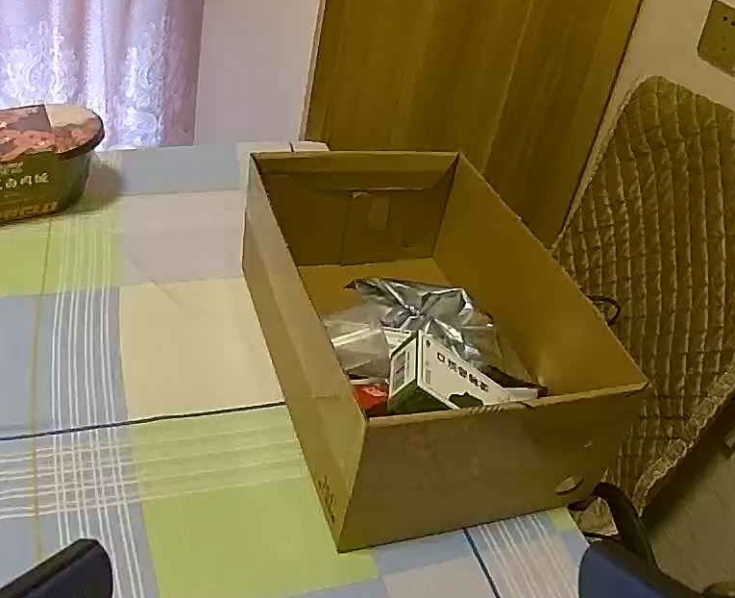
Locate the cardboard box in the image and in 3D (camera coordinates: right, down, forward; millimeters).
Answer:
(459,453), at (58, 95, 436)

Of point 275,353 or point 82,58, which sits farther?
point 82,58

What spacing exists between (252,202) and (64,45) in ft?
3.97

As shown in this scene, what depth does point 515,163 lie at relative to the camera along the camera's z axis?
113.2 centimetres

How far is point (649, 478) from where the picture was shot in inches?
36.31

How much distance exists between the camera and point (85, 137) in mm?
707

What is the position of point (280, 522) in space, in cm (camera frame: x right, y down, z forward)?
(-6.1, 15.6, 48.3)

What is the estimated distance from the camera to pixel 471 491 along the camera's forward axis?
47.0 centimetres

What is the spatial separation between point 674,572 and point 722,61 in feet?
2.59

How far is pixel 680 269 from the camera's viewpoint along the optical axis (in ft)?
2.98

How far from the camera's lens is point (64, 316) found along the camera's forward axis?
0.61 meters

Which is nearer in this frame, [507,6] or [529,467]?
[529,467]

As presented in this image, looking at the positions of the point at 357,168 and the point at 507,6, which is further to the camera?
the point at 507,6

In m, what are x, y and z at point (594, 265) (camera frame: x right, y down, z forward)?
(0.349, -0.056, 1.068)

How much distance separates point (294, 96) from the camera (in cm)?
98.5

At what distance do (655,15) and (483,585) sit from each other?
90.2cm

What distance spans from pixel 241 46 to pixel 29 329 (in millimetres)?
815

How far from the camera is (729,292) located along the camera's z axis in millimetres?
831
